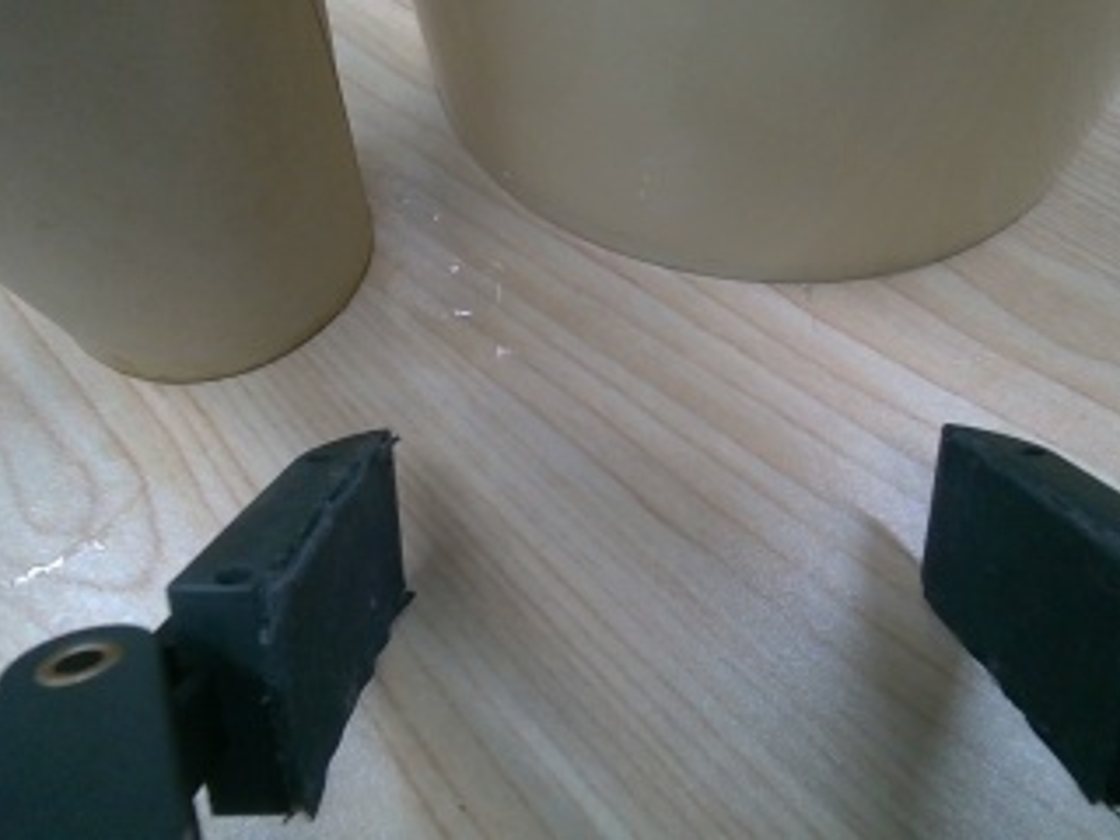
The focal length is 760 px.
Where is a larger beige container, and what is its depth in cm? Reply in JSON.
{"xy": [754, 138], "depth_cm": 10.5}
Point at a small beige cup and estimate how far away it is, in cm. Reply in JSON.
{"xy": [106, 138], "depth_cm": 8.0}
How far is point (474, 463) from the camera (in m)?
0.113
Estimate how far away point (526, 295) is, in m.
0.129
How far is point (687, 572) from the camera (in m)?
0.105
